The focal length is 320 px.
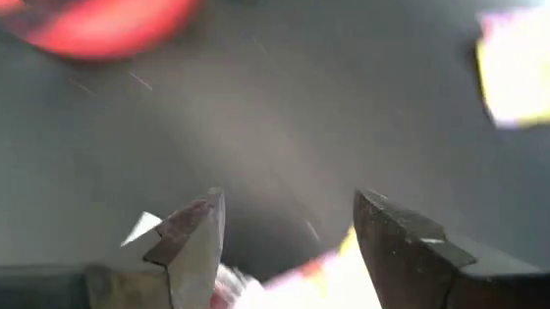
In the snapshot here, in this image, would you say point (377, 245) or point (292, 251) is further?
point (292, 251)

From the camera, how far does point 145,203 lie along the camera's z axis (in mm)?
191

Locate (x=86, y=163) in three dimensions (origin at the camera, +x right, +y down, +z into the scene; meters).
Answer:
(-0.117, 0.005, 0.192)

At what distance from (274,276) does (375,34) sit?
178 mm

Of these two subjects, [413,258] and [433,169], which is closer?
[413,258]

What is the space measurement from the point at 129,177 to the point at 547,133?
0.284 metres

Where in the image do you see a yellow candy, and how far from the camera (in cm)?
(341, 279), 19.4 cm

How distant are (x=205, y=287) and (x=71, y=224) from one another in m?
0.149

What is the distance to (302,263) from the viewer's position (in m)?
0.195

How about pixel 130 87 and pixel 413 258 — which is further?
pixel 130 87

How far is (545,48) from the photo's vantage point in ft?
0.772

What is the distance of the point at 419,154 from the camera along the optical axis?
0.216 m

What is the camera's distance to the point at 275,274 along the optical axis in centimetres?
19.2

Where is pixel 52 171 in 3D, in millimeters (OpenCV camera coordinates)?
(-137, 10, 189)

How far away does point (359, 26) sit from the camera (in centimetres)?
22.9

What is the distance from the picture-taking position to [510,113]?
228 millimetres

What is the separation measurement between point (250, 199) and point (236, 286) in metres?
0.052

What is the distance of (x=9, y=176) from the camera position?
0.608 feet
